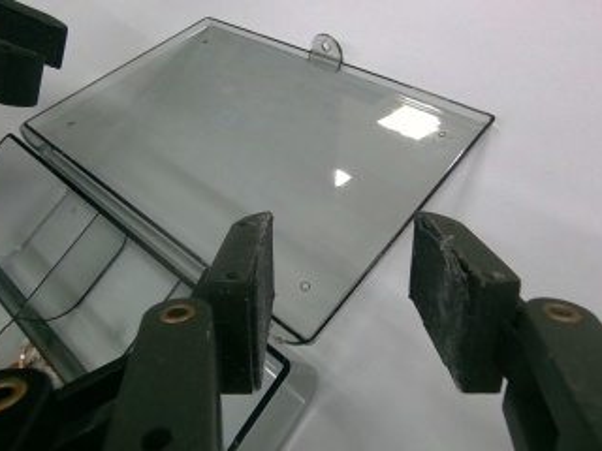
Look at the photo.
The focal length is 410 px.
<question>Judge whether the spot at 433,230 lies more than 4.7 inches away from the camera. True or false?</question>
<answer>false</answer>
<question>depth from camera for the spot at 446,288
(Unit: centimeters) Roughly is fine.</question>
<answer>8 centimeters</answer>
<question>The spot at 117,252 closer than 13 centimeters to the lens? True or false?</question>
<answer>false</answer>
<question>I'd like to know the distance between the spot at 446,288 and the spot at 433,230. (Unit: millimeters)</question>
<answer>14 millimeters</answer>
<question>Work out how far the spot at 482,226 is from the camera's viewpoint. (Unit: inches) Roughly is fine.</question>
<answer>6 inches</answer>
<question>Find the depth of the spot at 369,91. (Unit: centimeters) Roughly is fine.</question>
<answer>20 centimeters</answer>
